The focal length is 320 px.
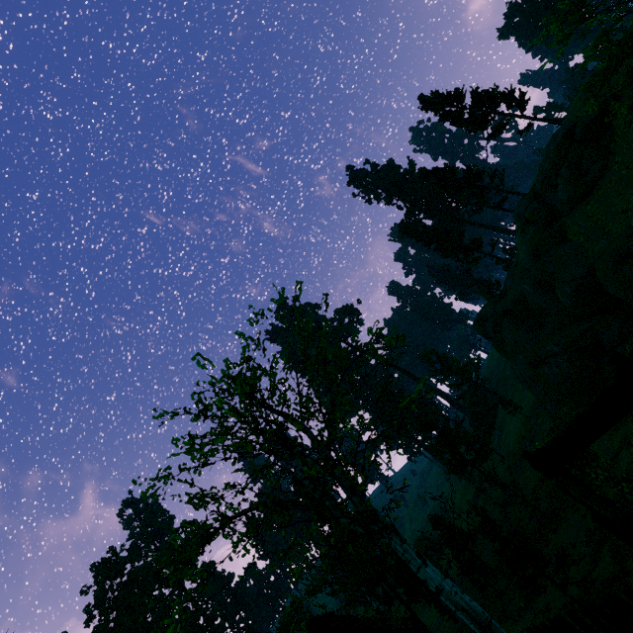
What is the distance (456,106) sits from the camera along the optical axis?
3728 cm

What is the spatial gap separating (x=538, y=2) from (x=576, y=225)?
240ft

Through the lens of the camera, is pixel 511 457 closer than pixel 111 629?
Yes

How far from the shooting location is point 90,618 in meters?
50.5

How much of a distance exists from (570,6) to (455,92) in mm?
27986

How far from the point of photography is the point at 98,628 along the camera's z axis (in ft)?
154

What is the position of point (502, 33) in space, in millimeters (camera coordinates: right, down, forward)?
(43591, -66253, 74000)

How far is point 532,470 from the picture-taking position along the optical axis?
1177 inches

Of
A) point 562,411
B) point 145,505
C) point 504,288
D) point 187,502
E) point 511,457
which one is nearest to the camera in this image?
point 187,502

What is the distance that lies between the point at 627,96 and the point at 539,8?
70892 millimetres

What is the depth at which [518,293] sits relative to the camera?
1380 inches

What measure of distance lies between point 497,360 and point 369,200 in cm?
4403

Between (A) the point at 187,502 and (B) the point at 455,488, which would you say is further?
(B) the point at 455,488

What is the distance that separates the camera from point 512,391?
53.1 m

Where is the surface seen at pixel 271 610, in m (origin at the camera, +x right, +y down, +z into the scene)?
(-10.91, 71.35, 76.75)

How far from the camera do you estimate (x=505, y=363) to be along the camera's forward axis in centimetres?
6144

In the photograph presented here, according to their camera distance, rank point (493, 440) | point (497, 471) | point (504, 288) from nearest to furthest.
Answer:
point (504, 288) → point (497, 471) → point (493, 440)

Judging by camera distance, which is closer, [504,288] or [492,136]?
[492,136]

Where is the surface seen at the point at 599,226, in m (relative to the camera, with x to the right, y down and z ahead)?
(23.82, -7.53, 26.61)

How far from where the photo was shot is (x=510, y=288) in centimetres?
3728

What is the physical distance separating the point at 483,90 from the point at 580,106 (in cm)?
1039

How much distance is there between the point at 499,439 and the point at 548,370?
109ft

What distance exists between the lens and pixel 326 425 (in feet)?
35.4
